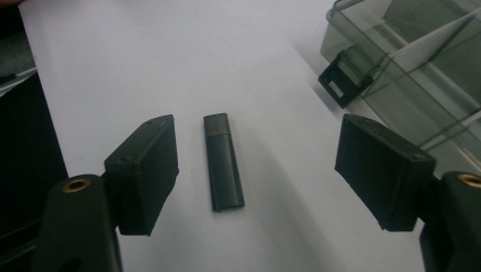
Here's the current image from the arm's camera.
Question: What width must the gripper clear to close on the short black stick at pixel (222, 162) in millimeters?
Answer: approx. 16 millimetres

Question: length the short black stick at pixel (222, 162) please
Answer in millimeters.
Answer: approx. 60 millimetres

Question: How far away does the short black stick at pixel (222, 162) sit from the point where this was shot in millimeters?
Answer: approx. 147 millimetres

